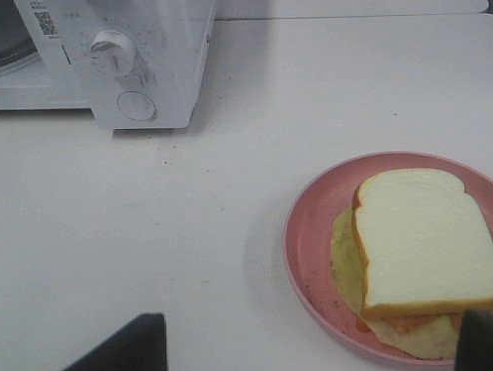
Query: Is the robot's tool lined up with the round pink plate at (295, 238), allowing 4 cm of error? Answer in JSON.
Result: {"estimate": false}
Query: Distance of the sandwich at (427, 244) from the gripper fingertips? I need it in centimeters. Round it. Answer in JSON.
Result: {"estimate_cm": 27}
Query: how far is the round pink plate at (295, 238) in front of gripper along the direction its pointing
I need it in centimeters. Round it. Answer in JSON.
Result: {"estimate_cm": 29}
